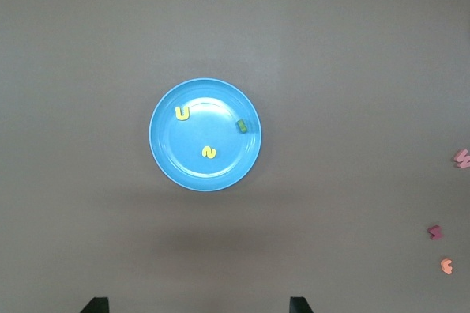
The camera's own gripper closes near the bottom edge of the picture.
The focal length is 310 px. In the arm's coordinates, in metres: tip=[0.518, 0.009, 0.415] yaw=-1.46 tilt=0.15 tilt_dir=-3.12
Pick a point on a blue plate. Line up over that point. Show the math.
Blue plate: pixel (205, 152)
Where the gripper would land: (217, 167)
Error right in the image ≈ -0.020 m
Error up in the image ≈ 0.027 m
Image right, in the arm's axes = (cos(yaw), sin(yaw)) = (cos(-1.46), sin(-1.46)) = (0.111, -0.994)
Image up, in the arm's axes = (-sin(yaw), cos(yaw)) = (0.994, 0.111)
Move = error right · image right + error up · image up = -0.020 · (0.111, -0.994) + 0.027 · (0.994, 0.111) = (0.025, 0.023) m
New position = tip + move = (0.518, 0.009) + (0.025, 0.023) = (0.543, 0.032) m
Distance to move = √(0.025² + 0.023²) = 0.034 m
Lined up before the move (within 0.02 m)? 0.034 ≥ 0.02, so no
